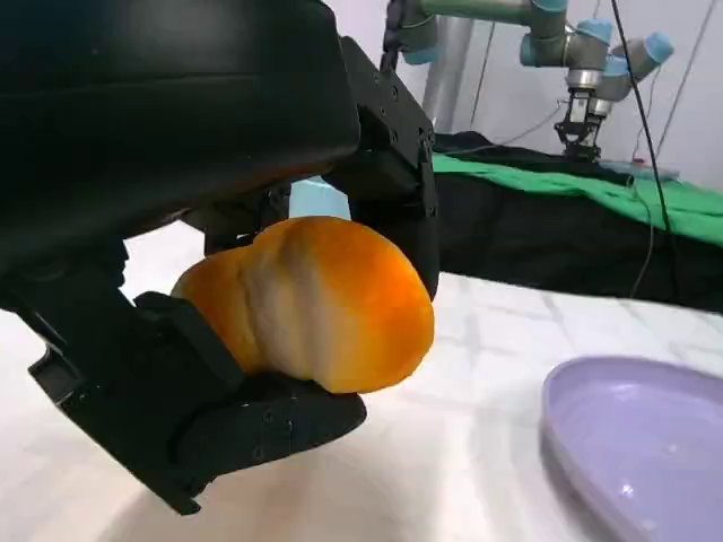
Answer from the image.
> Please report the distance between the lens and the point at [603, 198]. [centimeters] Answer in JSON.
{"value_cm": 67.6}
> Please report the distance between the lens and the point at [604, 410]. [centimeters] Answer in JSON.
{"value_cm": 26.2}
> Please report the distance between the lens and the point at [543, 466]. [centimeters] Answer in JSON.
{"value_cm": 22.1}
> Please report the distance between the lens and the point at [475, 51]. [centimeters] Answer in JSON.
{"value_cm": 189.7}
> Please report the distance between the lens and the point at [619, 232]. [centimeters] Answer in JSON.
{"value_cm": 67.1}
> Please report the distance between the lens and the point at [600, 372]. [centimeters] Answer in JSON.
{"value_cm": 28.0}
